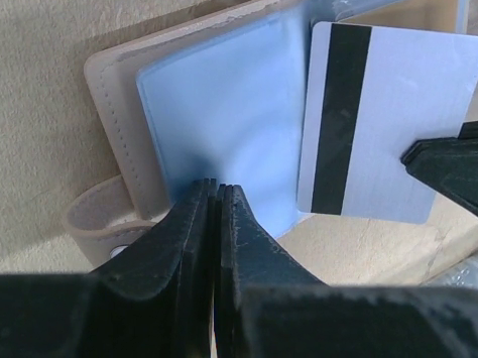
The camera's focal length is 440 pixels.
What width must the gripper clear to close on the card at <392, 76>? Around 55 millimeters, I'd say.
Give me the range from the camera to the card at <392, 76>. Close to 148 millimeters.
